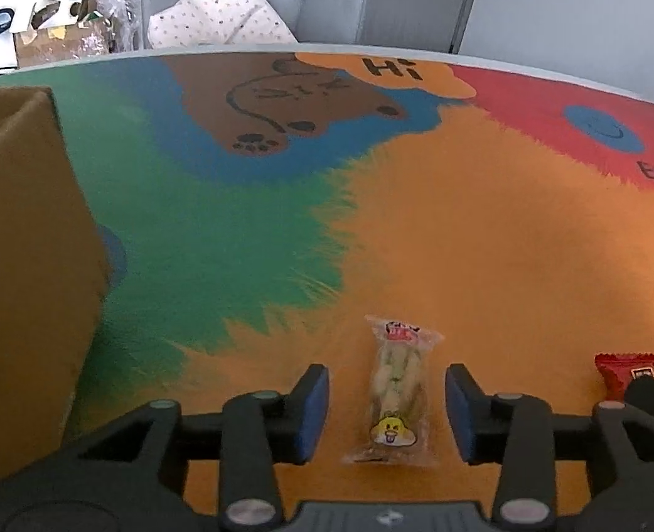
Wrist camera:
Operator: Point to the orange felt mat, then give the depth in centimeters.
Robot: [518, 252], 24.4 centimetres
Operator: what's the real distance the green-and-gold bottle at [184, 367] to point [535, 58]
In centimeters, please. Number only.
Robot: green-and-gold bottle not found
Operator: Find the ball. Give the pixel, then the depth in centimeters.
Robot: not in view
